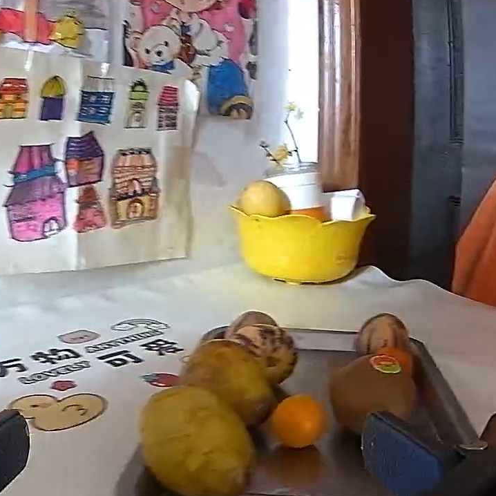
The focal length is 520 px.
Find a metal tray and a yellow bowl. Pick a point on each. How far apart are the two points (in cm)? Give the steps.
Metal tray: at (318, 492), depth: about 26.5 cm
Yellow bowl: at (294, 246), depth: about 67.2 cm
Offset across the image: about 18.2 cm
Depth offset = 67.2 - 26.5 = 40.7 cm
Distance = sqrt(offset across the image^2 + depth offset^2) = sqrt(18.2^2 + 40.7^2) = 44.6 cm
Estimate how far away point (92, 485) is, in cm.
27.0
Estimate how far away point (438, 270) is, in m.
0.926
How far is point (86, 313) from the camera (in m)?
0.577
